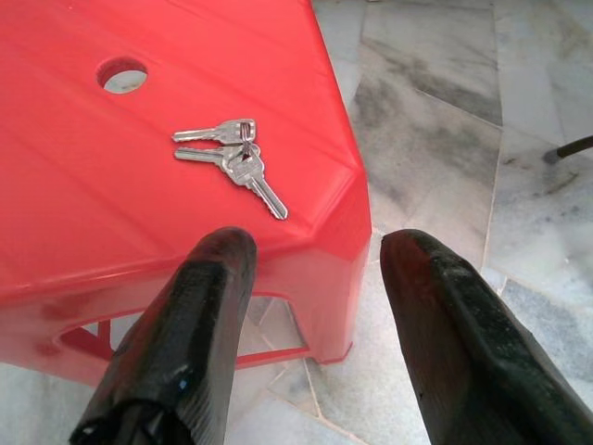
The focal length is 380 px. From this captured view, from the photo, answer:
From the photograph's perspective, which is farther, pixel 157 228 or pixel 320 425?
pixel 320 425

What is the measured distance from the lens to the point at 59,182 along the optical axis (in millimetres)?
198

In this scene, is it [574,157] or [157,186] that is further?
[574,157]

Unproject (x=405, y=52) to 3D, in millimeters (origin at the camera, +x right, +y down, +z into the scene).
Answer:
(262, -394, 876)

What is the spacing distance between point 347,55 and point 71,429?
0.894 metres

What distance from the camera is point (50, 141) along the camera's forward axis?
0.210 metres

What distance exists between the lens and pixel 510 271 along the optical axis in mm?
653

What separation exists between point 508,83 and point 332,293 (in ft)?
2.680

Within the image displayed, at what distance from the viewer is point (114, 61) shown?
238 mm

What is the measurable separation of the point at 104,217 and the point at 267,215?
8.3 cm

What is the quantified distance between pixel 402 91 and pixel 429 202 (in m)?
0.280

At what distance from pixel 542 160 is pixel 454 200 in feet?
0.720

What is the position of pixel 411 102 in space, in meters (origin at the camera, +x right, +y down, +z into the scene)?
(0.257, -0.255, 0.813)

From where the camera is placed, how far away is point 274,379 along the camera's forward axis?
573 millimetres

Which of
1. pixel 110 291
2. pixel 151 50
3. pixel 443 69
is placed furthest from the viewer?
pixel 443 69

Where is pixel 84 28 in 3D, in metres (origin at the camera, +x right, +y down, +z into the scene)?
(-0.142, -0.129, 0.251)

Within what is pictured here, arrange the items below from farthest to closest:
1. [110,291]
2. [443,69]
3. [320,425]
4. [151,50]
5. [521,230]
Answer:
[443,69] → [521,230] → [320,425] → [151,50] → [110,291]

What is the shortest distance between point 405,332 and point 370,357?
549mm

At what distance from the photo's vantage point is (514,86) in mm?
834

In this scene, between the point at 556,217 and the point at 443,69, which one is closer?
the point at 556,217

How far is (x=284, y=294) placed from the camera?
0.809 ft

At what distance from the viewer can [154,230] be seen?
185 millimetres

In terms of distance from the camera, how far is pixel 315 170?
199 millimetres
